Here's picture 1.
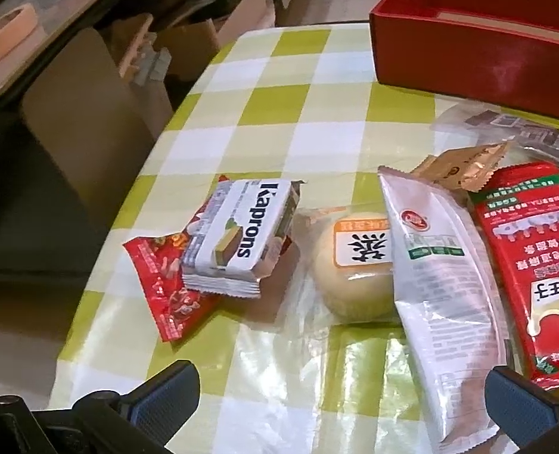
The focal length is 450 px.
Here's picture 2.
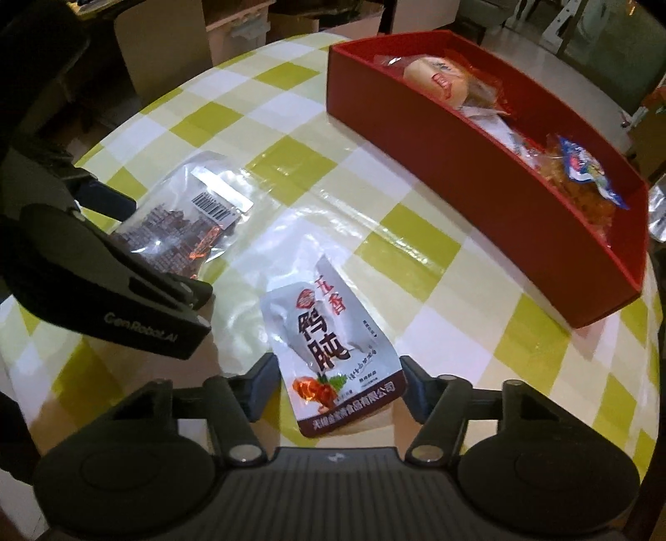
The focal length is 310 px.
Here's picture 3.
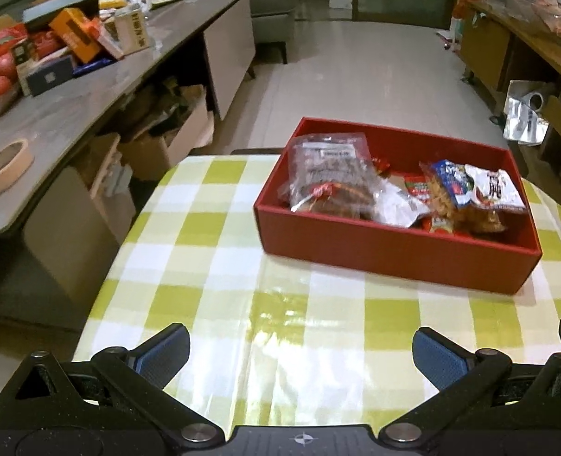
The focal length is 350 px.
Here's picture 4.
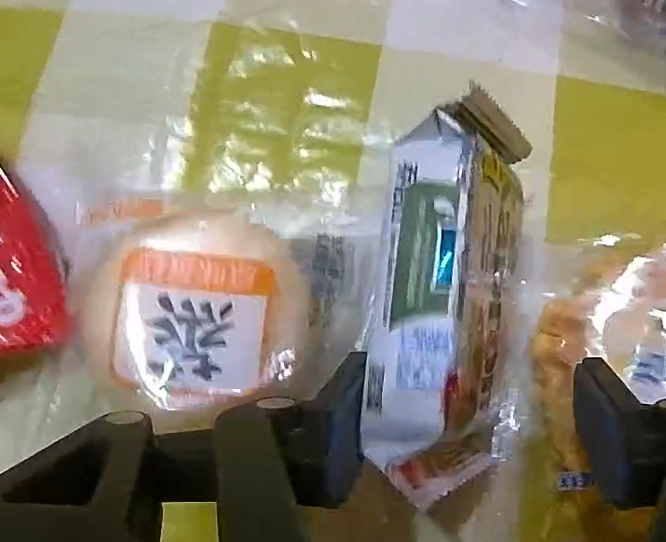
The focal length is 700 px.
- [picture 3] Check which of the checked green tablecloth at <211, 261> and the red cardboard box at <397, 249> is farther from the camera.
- the checked green tablecloth
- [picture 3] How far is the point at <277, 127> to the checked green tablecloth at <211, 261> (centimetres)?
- 77.8 cm
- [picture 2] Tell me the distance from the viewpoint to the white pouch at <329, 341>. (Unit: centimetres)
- 15.1 cm
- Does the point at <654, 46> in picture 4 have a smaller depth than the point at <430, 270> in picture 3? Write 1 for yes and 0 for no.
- 1
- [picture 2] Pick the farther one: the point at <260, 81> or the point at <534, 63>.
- the point at <534, 63>
